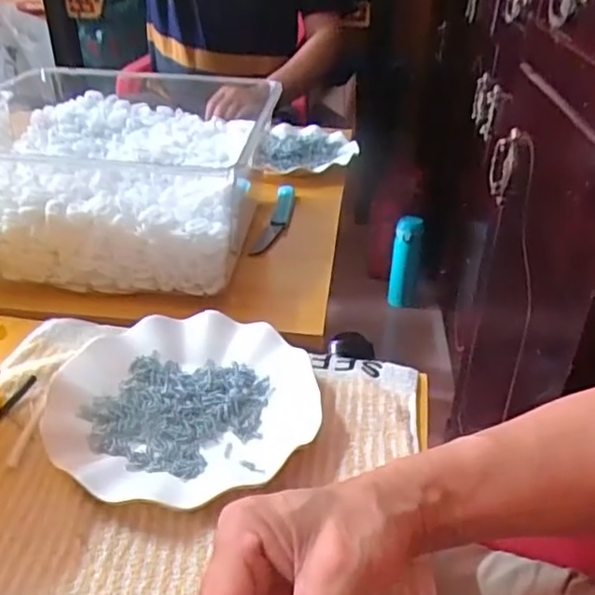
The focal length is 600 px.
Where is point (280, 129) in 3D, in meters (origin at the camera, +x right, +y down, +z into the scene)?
(-0.028, -0.270, 0.966)

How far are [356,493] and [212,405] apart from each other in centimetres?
17.3

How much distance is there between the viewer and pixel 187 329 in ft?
1.61

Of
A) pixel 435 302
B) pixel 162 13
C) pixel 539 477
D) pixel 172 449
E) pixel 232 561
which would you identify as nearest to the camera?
pixel 232 561

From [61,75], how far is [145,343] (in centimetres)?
39.9

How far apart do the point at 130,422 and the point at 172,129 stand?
36.3cm

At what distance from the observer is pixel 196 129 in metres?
0.66

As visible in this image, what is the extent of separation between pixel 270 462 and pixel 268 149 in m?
0.59

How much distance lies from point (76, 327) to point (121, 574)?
243 mm

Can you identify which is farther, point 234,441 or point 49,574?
point 234,441

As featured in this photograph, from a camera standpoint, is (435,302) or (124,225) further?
(435,302)

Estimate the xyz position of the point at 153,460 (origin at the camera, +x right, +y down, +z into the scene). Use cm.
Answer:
(-9.4, 10.6, 39.1)

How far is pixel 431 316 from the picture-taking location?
1.46 m

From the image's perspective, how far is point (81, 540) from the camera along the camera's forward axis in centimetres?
34.8

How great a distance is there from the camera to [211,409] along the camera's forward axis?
0.42 metres

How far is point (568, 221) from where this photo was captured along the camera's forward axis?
28.40 inches

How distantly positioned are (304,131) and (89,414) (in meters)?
0.65

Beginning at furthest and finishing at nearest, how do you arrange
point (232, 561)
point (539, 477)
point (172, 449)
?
point (172, 449) → point (539, 477) → point (232, 561)

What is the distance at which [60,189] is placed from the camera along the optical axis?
519 mm

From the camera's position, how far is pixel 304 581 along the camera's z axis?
0.820 feet

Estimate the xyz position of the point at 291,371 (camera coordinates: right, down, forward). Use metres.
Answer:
(-0.005, 0.056, 0.451)

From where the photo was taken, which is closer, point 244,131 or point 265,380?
point 265,380

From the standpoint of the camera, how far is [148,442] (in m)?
0.41
